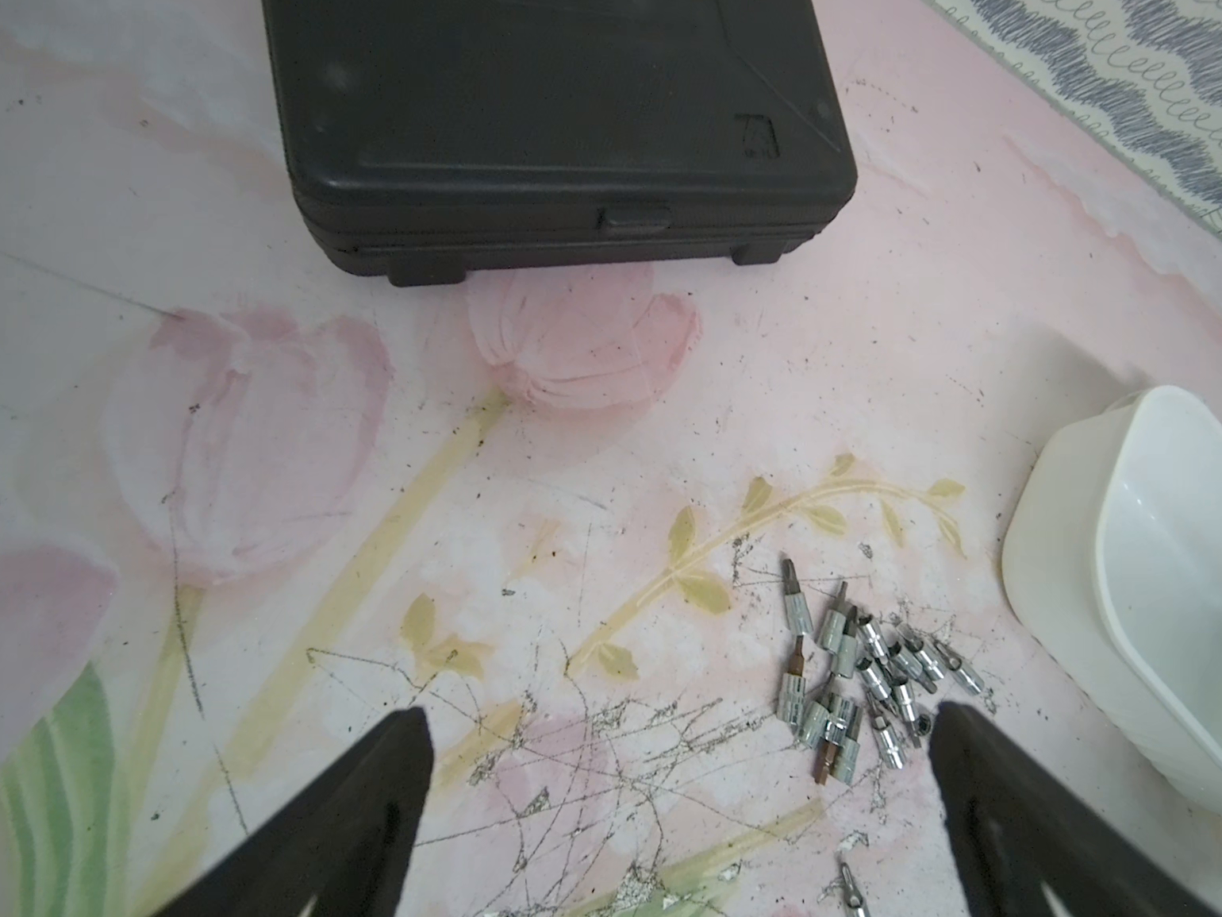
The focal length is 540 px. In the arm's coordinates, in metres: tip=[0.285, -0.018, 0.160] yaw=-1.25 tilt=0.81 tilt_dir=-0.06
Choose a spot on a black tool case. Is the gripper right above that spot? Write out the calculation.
Black tool case: at (518, 119)
Spot straight below the gripper: (559, 658)
Error right in the image ~ -0.035 m
Error up in the image ~ 0.176 m
Image right, in the arm's axes = (cos(yaw), sin(yaw)) = (cos(-1.25), sin(-1.25)) = (0.315, -0.949)
Image up, in the arm's axes = (-sin(yaw), cos(yaw)) = (0.949, 0.315)
Move = error right * image right + error up * image up = -0.035 * (0.315, -0.949) + 0.176 * (0.949, 0.315) = (0.156, 0.089) m
New position = tip + move = (0.285, -0.018) + (0.156, 0.089) = (0.441, 0.071) m
Length of the move = sqrt(0.156**2 + 0.089**2) = 0.180 m
Lined up (within 0.02 m)? 0.180 >= 0.02, so no
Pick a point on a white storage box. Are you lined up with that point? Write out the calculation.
White storage box: at (1179, 592)
Spot straight below the gripper: (559, 658)
Error right in the image ~ 0.426 m
Error up in the image ~ 0.022 m
Image right, in the arm's axes = (cos(yaw), sin(yaw)) = (cos(-1.25), sin(-1.25)) = (0.315, -0.949)
Image up, in the arm's axes = (-sin(yaw), cos(yaw)) = (0.949, 0.315)
Move = error right * image right + error up * image up = 0.426 * (0.315, -0.949) + 0.022 * (0.949, 0.315) = (0.155, -0.397) m
New position = tip + move = (0.285, -0.018) + (0.155, -0.397) = (0.440, -0.415) m
Length of the move = sqrt(0.155**2 + (-0.397)**2) = 0.426 m
Lined up (within 0.02 m)? 0.426 >= 0.02, so no
